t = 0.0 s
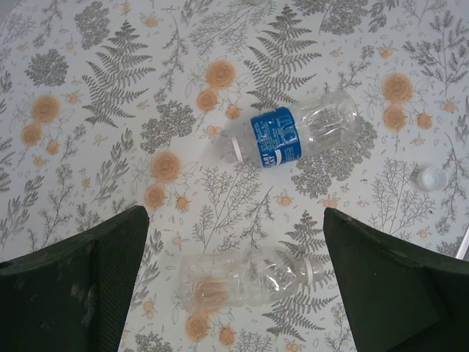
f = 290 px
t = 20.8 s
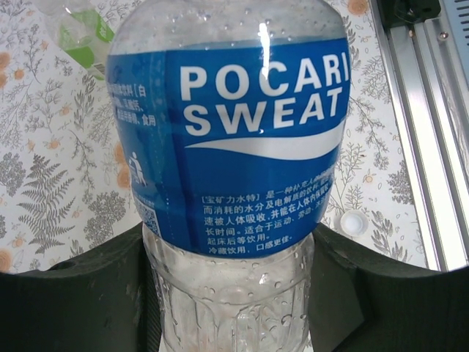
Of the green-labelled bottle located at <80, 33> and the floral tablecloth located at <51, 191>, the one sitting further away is the floral tablecloth.
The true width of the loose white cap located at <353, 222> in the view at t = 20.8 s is 0.03 metres.
